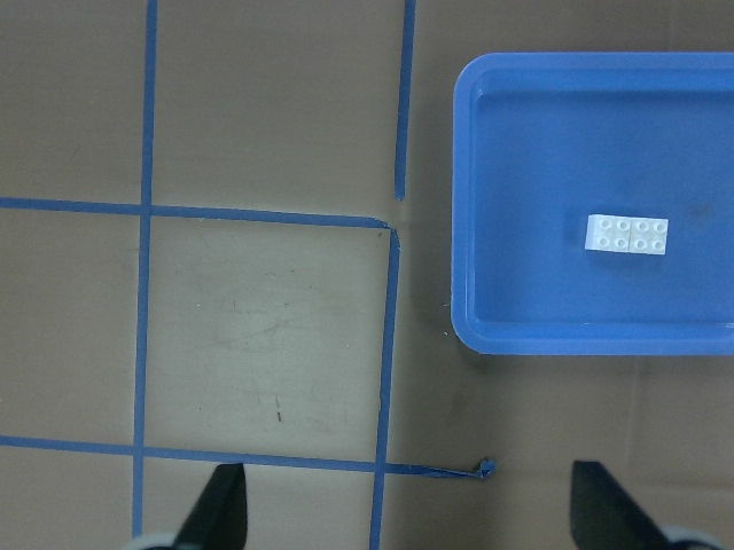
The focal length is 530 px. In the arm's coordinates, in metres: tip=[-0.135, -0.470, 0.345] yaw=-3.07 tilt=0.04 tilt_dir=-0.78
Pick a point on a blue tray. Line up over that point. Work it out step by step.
Blue tray: at (567, 136)
Spot straight below the gripper: (393, 309)
Gap right in the picture ≈ 0.162 m
Gap up in the picture ≈ 0.161 m
Picture right, in the arm's axes = (cos(yaw), sin(yaw)) = (cos(-3.07), sin(-3.07)) = (-0.997, -0.072)
Picture up, in the arm's axes = (-sin(yaw), cos(yaw)) = (0.072, -0.997)
Move = gap right · picture right + gap up · picture up = 0.162 · (-0.997, -0.072) + 0.161 · (0.072, -0.997) = (-0.150, -0.172) m
Target = tip + move = (-0.135, -0.470) + (-0.150, -0.172) = (-0.285, -0.642) m
Distance to move = √((-0.150)² + (-0.172)²) = 0.228 m
Lined up before the move (within 0.02 m)? 0.228 ≥ 0.02, so no
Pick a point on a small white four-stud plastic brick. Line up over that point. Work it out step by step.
Small white four-stud plastic brick: at (610, 234)
Spot straight below the gripper: (393, 309)
Gap right in the picture ≈ 0.196 m
Gap up in the picture ≈ 0.070 m
Picture right, in the arm's axes = (cos(yaw), sin(yaw)) = (cos(-3.07), sin(-3.07)) = (-0.997, -0.072)
Picture up, in the arm's axes = (-sin(yaw), cos(yaw)) = (0.072, -0.997)
Move = gap right · picture right + gap up · picture up = 0.196 · (-0.997, -0.072) + 0.070 · (0.072, -0.997) = (-0.190, -0.084) m
Target = tip + move = (-0.135, -0.470) + (-0.190, -0.084) = (-0.325, -0.554) m
Distance to move = √((-0.190)² + (-0.084)²) = 0.208 m
Lined up before the move (within 0.02 m)? 0.208 ≥ 0.02, so no
